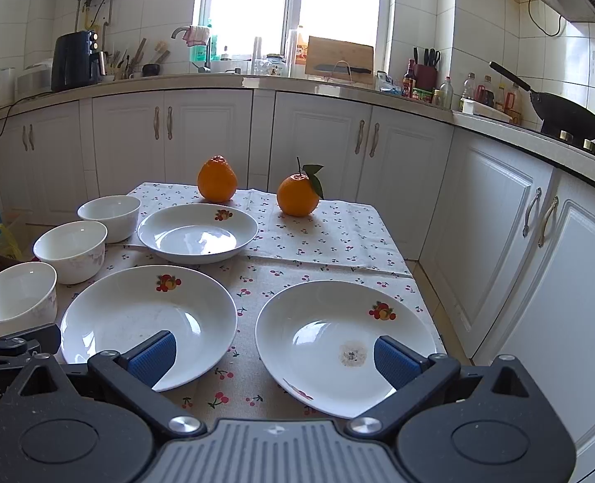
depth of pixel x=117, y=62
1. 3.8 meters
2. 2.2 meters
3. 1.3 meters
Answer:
3.
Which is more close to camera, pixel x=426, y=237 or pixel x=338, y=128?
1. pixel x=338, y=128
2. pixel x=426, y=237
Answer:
1.
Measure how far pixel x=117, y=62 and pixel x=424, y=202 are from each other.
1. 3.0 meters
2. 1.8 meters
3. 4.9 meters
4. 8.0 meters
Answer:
2.
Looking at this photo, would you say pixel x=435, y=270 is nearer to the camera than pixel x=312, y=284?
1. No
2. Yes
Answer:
1.
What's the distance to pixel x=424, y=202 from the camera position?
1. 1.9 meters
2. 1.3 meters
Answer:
2.
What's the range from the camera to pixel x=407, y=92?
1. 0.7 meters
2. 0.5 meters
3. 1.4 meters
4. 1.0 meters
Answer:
3.
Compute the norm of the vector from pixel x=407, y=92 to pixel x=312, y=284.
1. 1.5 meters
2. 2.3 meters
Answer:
1.
